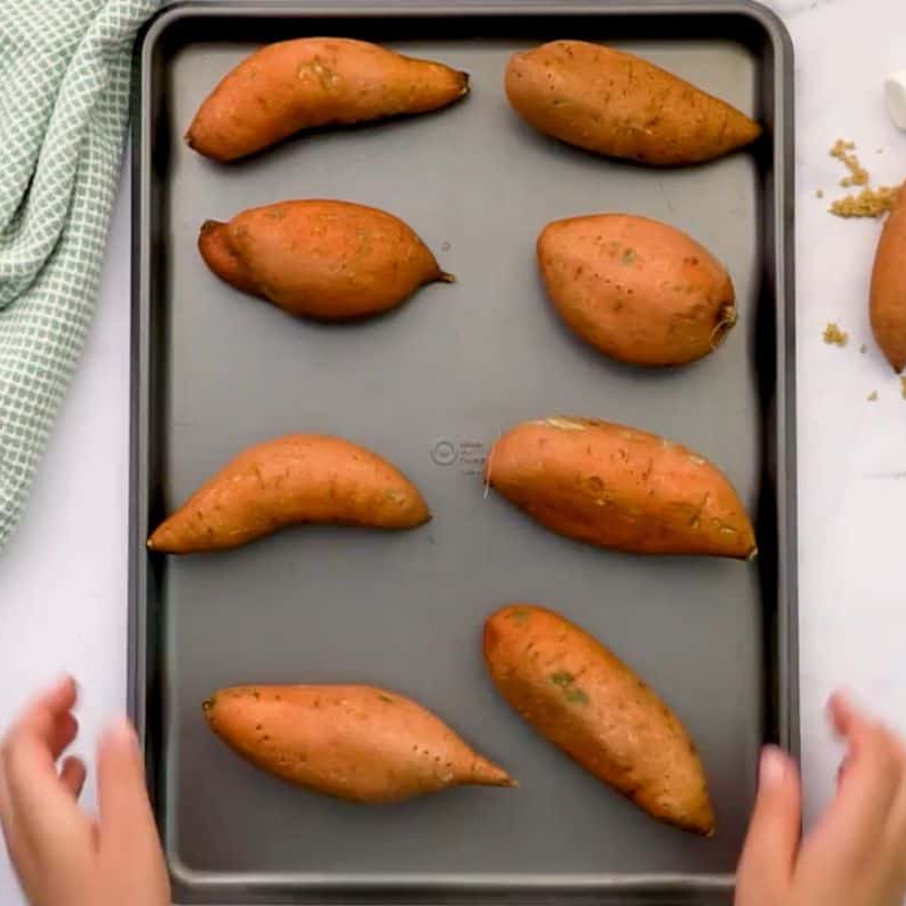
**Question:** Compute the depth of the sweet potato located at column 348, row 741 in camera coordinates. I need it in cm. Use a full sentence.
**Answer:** The distance between the lens and the sweet potato located at column 348, row 741 is 87.1cm.

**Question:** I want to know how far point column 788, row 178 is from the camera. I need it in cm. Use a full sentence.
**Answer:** Point column 788, row 178 has a depth from the camera of 91.5cm.

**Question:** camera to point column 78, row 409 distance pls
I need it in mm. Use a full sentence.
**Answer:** Point column 78, row 409 is at a depth of 936mm.

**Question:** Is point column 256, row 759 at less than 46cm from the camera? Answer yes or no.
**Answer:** No

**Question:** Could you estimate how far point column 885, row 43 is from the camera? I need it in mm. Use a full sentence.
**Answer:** Point column 885, row 43 is at a depth of 949mm.

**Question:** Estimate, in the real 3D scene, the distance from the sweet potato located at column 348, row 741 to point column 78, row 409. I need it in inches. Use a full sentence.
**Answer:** The distance separating the sweet potato located at column 348, row 741 and point column 78, row 409 is roughly 8.6in.

